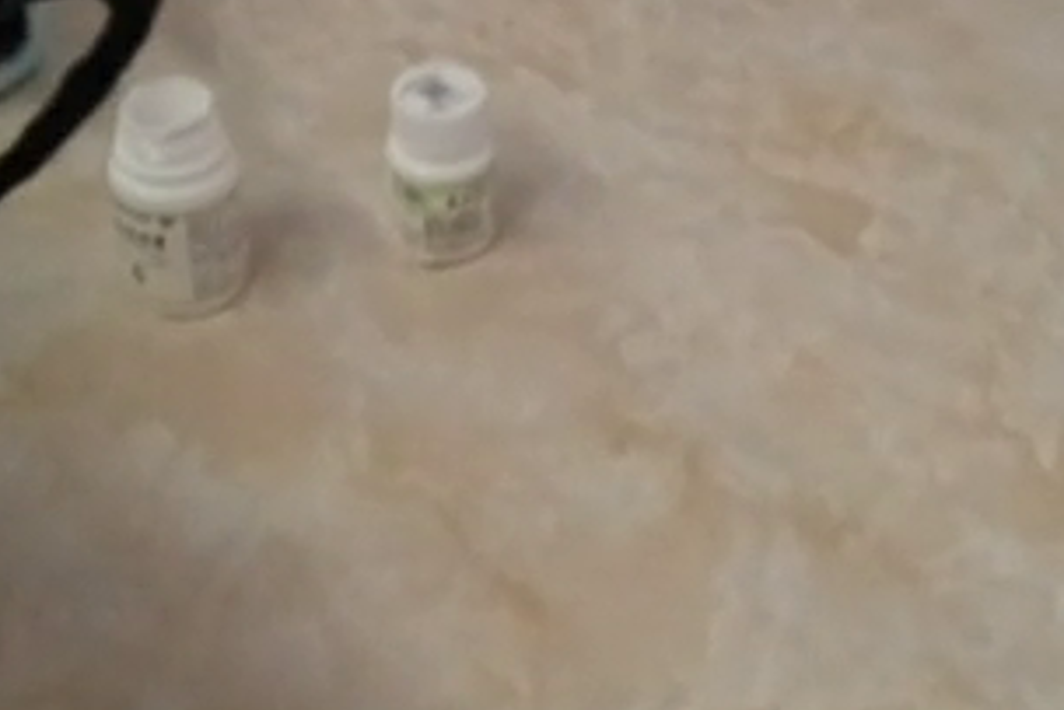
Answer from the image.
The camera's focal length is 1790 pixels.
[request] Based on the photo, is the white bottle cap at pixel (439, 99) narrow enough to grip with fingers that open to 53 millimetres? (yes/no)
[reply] yes
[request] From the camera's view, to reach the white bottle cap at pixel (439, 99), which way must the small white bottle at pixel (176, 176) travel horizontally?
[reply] right
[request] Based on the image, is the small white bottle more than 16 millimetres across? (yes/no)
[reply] yes
